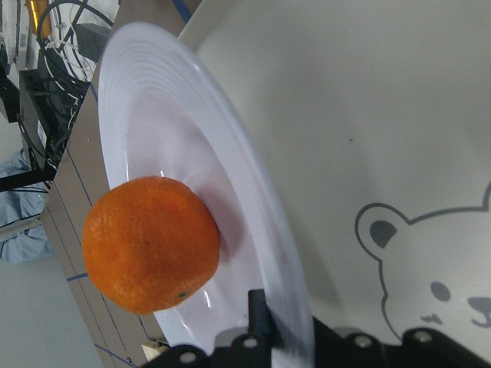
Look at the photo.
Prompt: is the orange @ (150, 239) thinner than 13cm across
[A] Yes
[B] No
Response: [A] Yes

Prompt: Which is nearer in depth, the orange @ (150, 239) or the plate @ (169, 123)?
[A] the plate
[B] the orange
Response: [B] the orange

